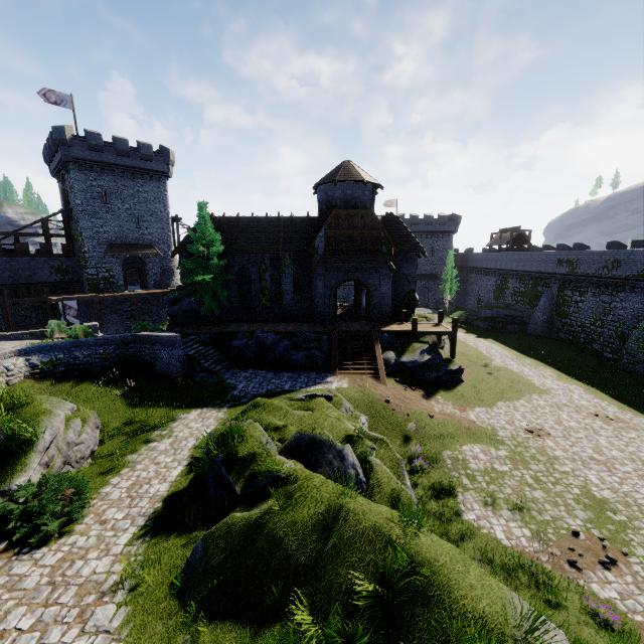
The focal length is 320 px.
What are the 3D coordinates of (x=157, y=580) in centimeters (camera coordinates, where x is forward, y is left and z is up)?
(687, 351, -551)

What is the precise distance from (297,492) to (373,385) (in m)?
12.5

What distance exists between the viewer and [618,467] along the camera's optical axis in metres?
14.7

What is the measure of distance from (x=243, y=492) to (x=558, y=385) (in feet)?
82.3

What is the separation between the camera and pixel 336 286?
25.8 meters

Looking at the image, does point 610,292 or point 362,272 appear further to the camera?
point 610,292

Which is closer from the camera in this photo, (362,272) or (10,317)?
(362,272)

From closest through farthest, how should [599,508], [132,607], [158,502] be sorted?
1. [132,607]
2. [158,502]
3. [599,508]

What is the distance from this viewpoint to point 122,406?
54.6 feet

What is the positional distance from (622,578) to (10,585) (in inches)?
631

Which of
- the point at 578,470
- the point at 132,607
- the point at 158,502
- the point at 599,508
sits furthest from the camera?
the point at 578,470

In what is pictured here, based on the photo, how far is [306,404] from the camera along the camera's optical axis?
1598 centimetres

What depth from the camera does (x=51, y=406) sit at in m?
11.2

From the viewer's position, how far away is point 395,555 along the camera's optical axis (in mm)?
6312

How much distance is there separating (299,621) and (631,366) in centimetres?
3450

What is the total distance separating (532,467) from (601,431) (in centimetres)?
650

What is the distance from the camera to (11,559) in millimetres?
7430

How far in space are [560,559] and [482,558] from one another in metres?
2.47

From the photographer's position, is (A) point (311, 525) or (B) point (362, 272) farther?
(B) point (362, 272)

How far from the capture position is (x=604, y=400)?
21.5 metres

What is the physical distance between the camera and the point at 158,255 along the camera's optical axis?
135ft

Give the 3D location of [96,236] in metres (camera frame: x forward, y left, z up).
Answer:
(36.31, 25.48, 9.59)

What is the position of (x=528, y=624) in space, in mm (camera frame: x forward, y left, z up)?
(5719, -3673, -5370)
